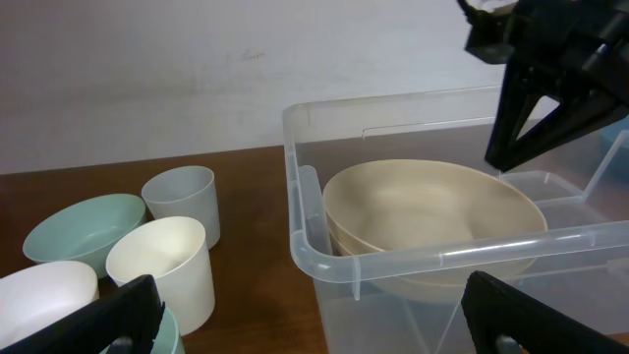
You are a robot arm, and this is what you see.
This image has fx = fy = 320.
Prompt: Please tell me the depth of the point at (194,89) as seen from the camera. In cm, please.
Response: 55.5cm.

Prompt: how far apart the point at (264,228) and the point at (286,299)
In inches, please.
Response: 4.6in.

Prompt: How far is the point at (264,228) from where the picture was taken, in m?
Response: 0.402m.

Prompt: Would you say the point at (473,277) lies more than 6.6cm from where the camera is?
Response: Yes.

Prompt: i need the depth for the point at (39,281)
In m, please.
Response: 0.295m.

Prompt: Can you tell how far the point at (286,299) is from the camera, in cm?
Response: 30.6cm.

